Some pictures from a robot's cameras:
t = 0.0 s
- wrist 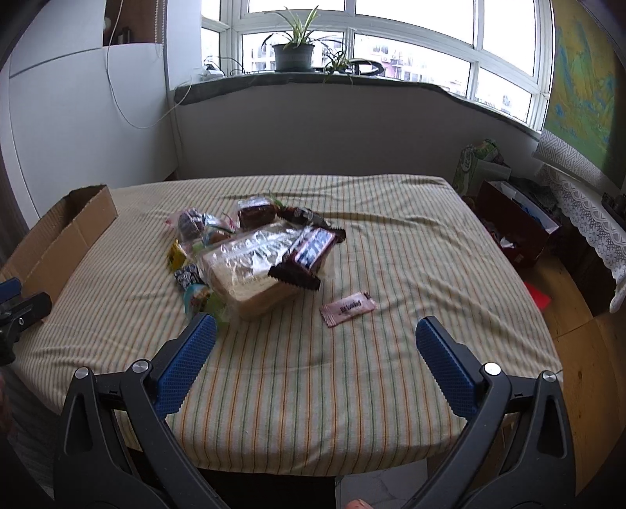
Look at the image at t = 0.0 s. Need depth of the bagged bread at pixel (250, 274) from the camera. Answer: From where the picture was taken, the bagged bread at pixel (250, 274) is about 20.0 cm away.
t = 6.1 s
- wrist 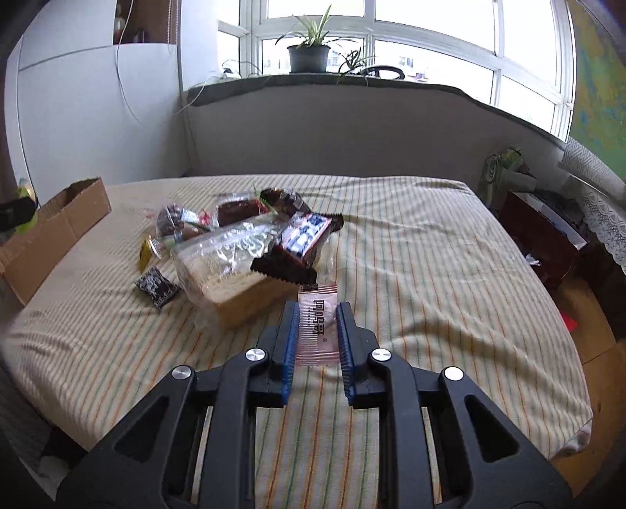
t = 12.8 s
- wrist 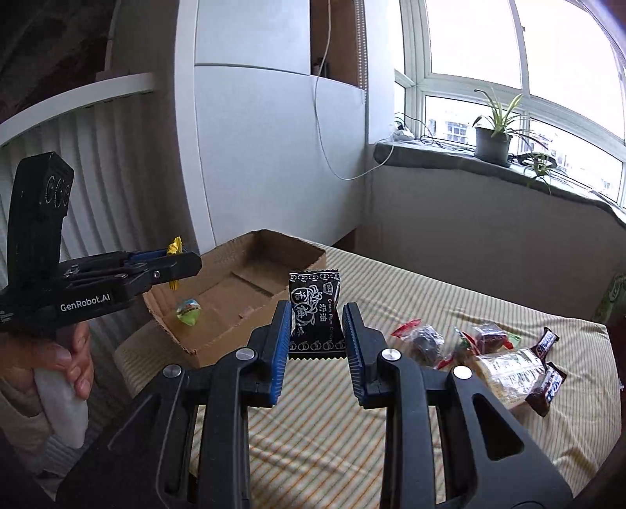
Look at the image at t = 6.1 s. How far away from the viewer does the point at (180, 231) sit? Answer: The point at (180, 231) is at a depth of 23.6 cm.
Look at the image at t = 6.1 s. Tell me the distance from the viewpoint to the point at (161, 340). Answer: The camera is separated from the point at (161, 340) by 14.5 cm.
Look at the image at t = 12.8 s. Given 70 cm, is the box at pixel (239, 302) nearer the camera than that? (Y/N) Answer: Y
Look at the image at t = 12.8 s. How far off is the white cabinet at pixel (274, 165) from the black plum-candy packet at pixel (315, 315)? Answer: The direct distance between the black plum-candy packet at pixel (315, 315) and the white cabinet at pixel (274, 165) works out to 44.6 cm.
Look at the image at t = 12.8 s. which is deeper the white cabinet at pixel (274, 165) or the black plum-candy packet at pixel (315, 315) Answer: Seen from the camera, of the white cabinet at pixel (274, 165) and the black plum-candy packet at pixel (315, 315) the further one is the white cabinet.
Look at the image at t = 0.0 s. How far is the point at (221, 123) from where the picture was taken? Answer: Relative to the camera, the point at (221, 123) sits at a depth of 71.2 cm.
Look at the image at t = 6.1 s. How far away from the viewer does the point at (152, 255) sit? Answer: The point at (152, 255) appears at a camera distance of 21.0 cm.
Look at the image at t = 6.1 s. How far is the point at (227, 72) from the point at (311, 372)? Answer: The segment joining the point at (227, 72) and the point at (311, 372) has a length of 124.9 cm.
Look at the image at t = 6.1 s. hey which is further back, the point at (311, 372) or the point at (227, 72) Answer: Of the two, the point at (311, 372) and the point at (227, 72), the farther is the point at (227, 72).
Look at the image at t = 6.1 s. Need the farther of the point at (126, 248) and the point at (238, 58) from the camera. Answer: In terms of distance to the camera, between the point at (126, 248) and the point at (238, 58) the larger belongs to the point at (238, 58).
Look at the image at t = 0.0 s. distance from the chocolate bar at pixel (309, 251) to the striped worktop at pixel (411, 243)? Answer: Straight-line distance, the chocolate bar at pixel (309, 251) to the striped worktop at pixel (411, 243): 16.3 cm.
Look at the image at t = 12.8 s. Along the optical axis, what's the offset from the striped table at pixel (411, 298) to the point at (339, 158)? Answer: Relative to the striped table at pixel (411, 298), the point at (339, 158) is further back by 32.5 cm.
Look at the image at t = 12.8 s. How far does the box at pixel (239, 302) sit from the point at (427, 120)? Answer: The segment joining the point at (427, 120) and the box at pixel (239, 302) has a length of 150.8 cm.
